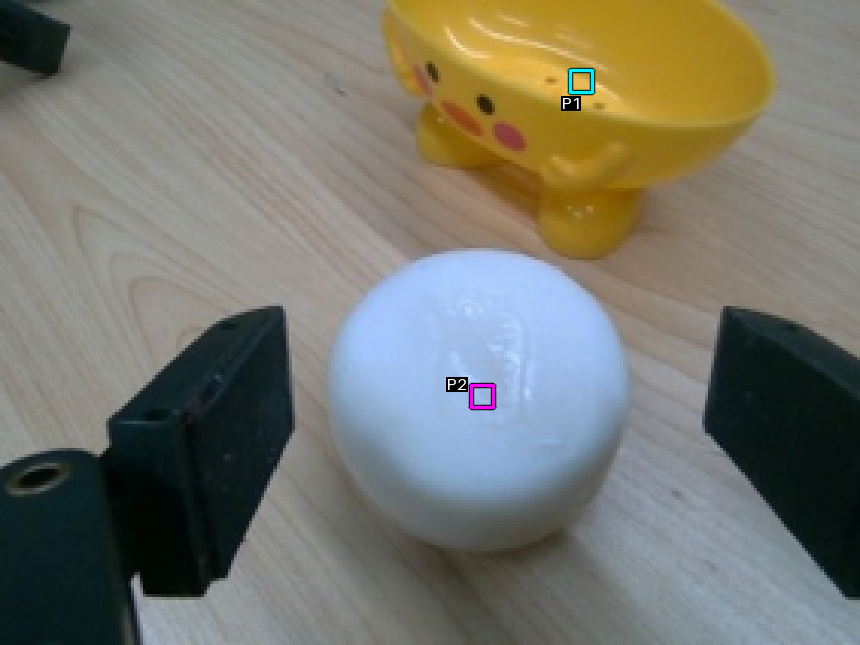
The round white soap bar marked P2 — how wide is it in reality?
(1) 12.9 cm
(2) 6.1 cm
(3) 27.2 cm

2

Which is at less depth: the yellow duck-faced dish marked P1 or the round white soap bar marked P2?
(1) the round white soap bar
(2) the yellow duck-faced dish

1

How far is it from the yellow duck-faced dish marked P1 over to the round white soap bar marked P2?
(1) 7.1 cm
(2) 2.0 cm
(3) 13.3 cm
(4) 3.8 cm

3

